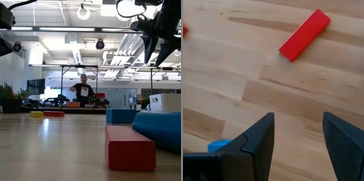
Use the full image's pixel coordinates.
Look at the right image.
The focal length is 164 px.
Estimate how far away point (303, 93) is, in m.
0.27
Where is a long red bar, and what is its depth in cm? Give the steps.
Location: (304, 34)
Opposite edges: (284, 56), (325, 14)
Apparent span = √((325 − 284)² + (56 − 14)²) = 59 px
Physical span ≈ 9.1 cm
Distance = focal length × physical span / apparent span = 164 × 9.1 / 59 = 25.3 cm
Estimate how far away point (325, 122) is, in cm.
9.9
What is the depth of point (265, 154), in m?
0.08
